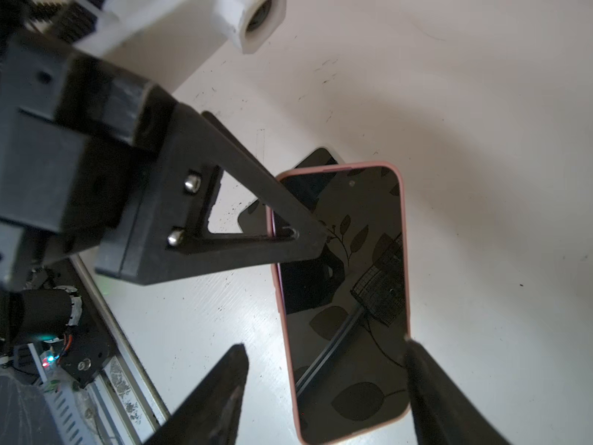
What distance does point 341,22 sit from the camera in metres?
0.361

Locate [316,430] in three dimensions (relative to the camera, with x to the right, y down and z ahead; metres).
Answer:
(0.014, 0.123, 0.160)

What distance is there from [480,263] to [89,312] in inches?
19.37

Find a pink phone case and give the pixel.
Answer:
(404, 231)

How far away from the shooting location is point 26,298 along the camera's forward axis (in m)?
0.334

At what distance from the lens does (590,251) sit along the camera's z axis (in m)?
0.215

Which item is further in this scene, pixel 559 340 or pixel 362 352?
pixel 559 340

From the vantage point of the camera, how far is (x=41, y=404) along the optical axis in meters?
0.371

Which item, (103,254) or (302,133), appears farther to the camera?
(302,133)

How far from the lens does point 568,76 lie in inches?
9.89

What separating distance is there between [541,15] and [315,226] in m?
0.404

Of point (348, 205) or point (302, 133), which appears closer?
point (348, 205)

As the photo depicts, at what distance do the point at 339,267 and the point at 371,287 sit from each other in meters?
0.025

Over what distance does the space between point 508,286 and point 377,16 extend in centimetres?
37.1

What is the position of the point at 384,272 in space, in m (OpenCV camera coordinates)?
(0.057, 0.030, 0.155)

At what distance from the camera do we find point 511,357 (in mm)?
220

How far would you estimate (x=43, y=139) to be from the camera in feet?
0.273

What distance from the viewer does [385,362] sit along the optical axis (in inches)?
6.45
